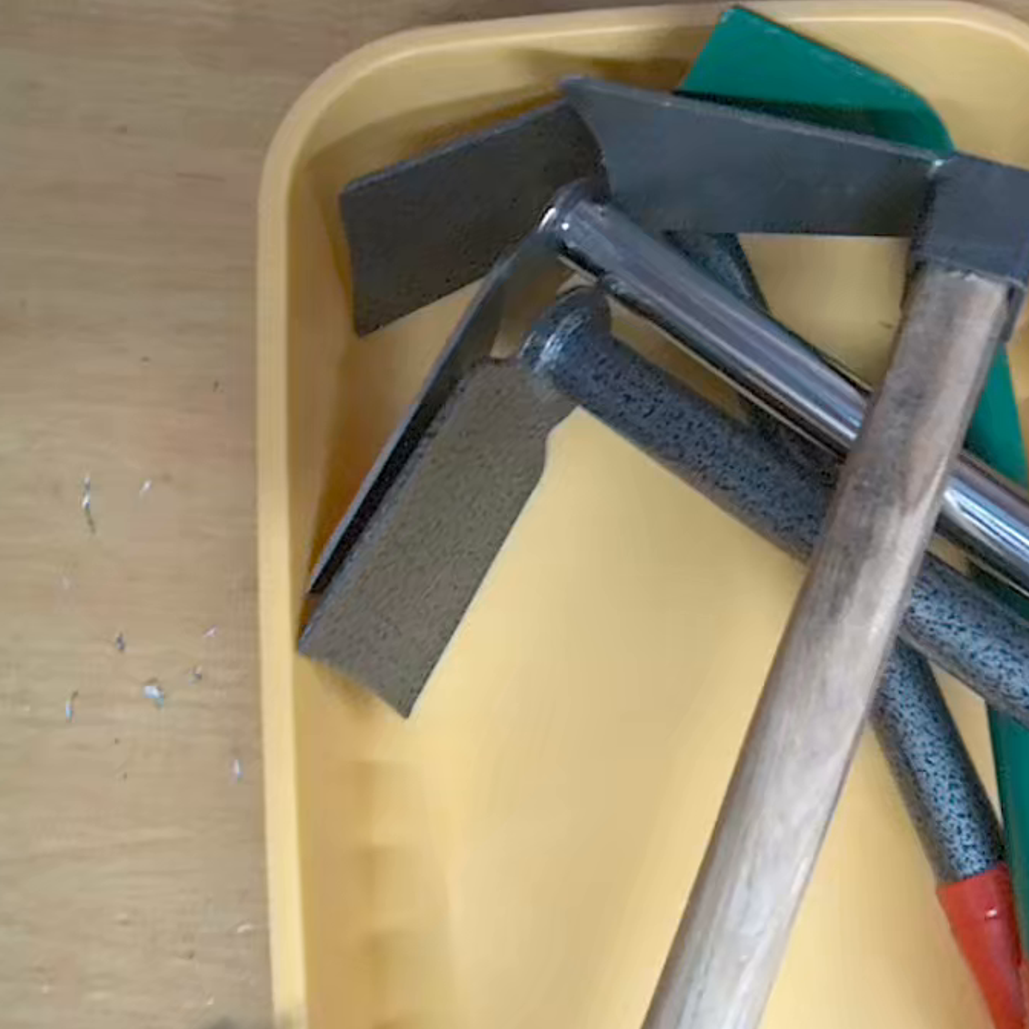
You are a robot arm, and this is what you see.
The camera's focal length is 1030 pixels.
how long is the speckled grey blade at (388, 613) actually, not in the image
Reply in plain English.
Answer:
The maximum extent of the speckled grey blade at (388, 613) is roughly 9.2 centimetres.
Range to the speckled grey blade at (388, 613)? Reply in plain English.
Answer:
Measured from the camera, the speckled grey blade at (388, 613) is 28.3 centimetres away.
